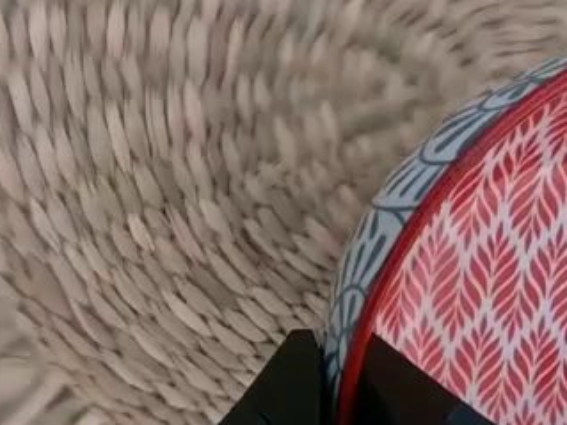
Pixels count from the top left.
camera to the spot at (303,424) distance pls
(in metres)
0.066
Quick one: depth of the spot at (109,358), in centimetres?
13.8
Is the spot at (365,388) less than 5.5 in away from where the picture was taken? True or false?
true
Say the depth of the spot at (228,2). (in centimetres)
13.2
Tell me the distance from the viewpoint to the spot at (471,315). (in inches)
4.0
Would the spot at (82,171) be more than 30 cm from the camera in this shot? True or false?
false
